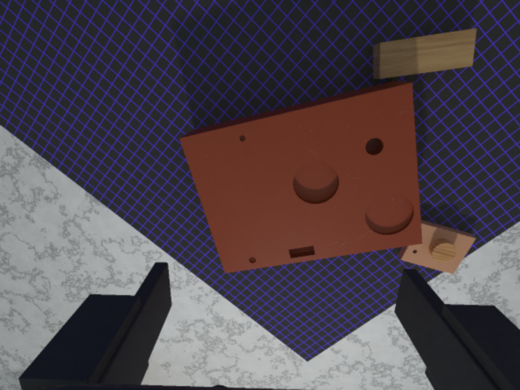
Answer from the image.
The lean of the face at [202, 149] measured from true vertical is 90 degrees.
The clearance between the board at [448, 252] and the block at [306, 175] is 1 cm.
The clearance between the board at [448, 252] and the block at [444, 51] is 16 cm.
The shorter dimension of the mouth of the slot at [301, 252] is 1 cm.
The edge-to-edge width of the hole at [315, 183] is 5 cm.
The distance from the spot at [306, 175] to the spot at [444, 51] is 16 cm.
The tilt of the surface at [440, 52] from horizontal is 0 degrees.
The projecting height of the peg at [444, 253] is 1 cm.
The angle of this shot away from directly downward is 23 degrees.
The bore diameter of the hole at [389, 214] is 5 cm.
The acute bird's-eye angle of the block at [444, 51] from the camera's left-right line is 8 degrees.
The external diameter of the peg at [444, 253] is 3 cm.
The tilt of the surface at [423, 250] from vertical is 90 degrees.
